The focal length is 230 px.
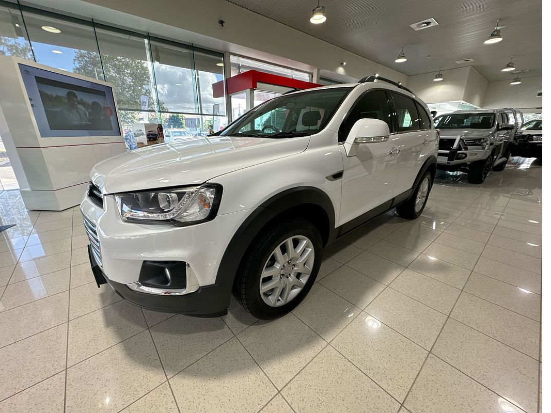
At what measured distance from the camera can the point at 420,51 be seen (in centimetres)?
964

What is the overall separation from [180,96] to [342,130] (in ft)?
21.4

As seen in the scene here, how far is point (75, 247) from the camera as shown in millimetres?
2360

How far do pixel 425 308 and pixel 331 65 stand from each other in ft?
31.5

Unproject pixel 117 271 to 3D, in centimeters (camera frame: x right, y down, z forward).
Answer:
(-70, 29, 100)

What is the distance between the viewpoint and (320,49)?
8411mm

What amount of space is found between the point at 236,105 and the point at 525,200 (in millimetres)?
7138

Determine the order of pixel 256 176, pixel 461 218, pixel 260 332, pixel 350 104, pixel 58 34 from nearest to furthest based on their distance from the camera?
1. pixel 256 176
2. pixel 260 332
3. pixel 350 104
4. pixel 461 218
5. pixel 58 34

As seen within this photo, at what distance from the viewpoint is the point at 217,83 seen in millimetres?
7041

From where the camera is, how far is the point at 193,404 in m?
1.01

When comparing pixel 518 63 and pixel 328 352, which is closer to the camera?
pixel 328 352

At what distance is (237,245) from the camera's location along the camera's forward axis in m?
1.05

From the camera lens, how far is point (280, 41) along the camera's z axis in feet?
23.5

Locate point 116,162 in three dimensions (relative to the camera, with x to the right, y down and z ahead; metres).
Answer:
(-0.91, -0.25, 1.30)

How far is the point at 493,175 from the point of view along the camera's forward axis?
628 centimetres

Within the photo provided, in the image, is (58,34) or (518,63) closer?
(58,34)

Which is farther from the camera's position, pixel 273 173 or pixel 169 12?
pixel 169 12

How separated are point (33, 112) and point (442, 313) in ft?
17.2

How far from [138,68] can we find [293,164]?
6.71 metres

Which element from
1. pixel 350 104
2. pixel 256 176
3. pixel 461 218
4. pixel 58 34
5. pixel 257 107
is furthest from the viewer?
pixel 58 34

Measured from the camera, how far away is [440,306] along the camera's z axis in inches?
63.6

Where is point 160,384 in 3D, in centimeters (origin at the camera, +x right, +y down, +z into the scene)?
(-55, 84, 108)

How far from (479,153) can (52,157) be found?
750 centimetres
